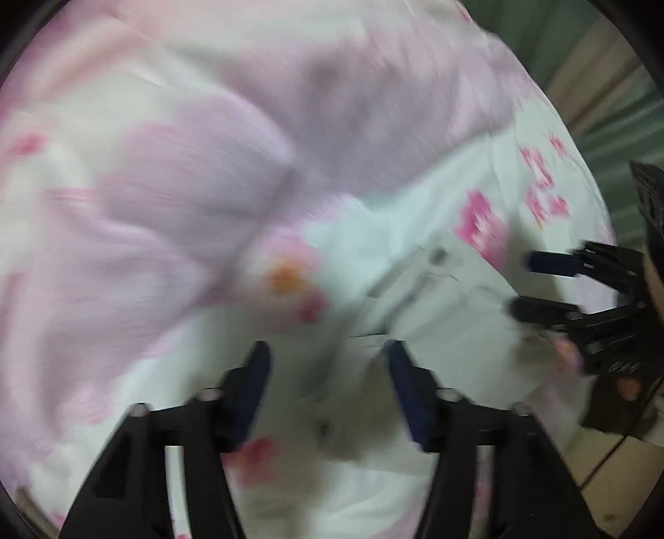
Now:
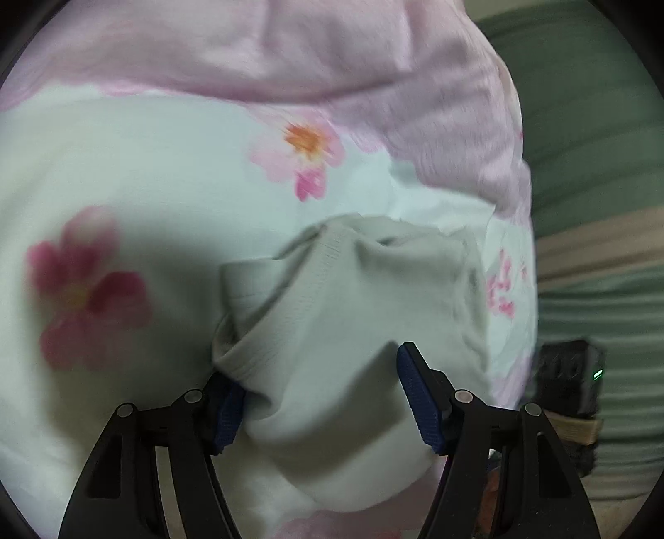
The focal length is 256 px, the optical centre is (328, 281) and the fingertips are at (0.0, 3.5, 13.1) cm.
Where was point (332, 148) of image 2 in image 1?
[305, 258]
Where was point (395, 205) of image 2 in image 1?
[392, 236]
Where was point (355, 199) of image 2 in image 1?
[355, 271]
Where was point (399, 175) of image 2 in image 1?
[376, 203]
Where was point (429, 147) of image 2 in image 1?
[380, 165]
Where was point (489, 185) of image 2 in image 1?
[464, 137]
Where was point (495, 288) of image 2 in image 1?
[537, 193]
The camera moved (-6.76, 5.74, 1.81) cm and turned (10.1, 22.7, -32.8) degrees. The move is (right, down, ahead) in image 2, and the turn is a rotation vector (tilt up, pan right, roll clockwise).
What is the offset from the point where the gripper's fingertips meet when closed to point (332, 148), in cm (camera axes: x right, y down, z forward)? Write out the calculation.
Same point in image 1: (305, 258)
Lens distortion: large, but it has little effect on this depth
Without the rotation = (305, 258) rotated by (-10.1, -22.7, 32.8) degrees = (205, 261)
Disparity in x = 205 − 332 = -127 px
Pixels from centre = 205 − 328 = -123 px
Depth = (focal length × move right − pixels from centre × move ahead) / disparity = (256 × (-6.76) − (-123) × 1.81) / (-127) = (-1730.56 − (-222.63)) / (-127) = -1507.93 / (-127) = 11.9 cm
Right of the camera ≈ 0.2 cm
Down from the camera ≈ -6.9 cm
Offset = (right, down, depth) − fingertips = (0.2, -6.9, 11.9) − (0.0, 3.5, 13.1) = (0.2, -10.4, -1.2) cm
If I closed now, would that point be between the fingertips? no
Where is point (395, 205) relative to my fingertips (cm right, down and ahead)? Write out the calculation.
Same point in image 1: (392, 236)
Lens distortion: small
Without the rotation = (392, 236) rotated by (-10.1, -22.7, 32.8) degrees = (295, 293)
Disparity in x = 295 − 395 = -100 px
Pixels from centre = 295 − 328 = -33 px
Depth = (focal length × move right − pixels from centre × move ahead) / disparity = (256 × (-6.76) − (-33) × 1.81) / (-100) = (-1730.56 − (-59.73)) / (-100) = -1670.83 / (-100) = 16.7 cm
Right of the camera ≈ 4.6 cm
Down from the camera ≈ -5.3 cm
Offset = (right, down, depth) − fingertips = (4.6, -5.3, 16.7) − (0.0, 3.5, 13.1) = (4.6, -8.8, 3.6) cm
If I closed now, would that point be between the fingertips? no
